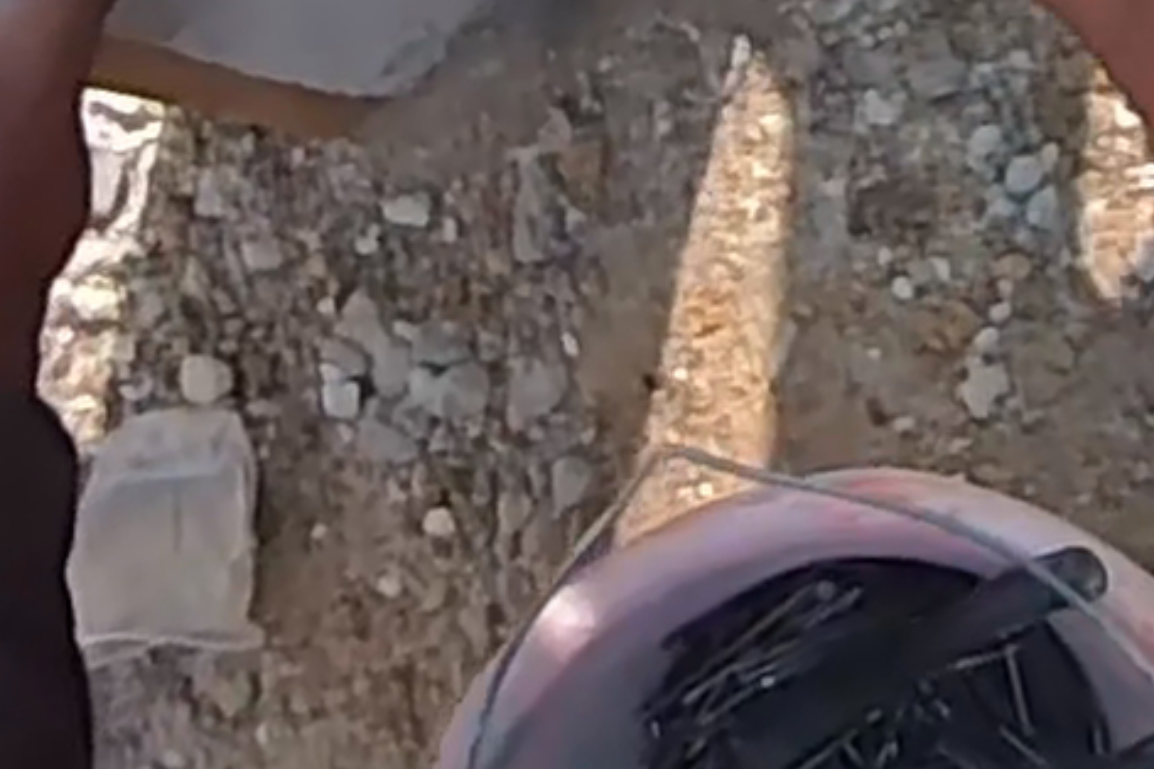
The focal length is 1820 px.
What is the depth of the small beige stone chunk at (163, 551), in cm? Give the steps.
Edges: (163, 409), (163, 648)
True span ≈ 8.8 cm
Span in the image = 648 - 409 = 239 px
Distance = focal length · true span / span in the image = 1820 · 8.8 / 239 = 67.0 cm
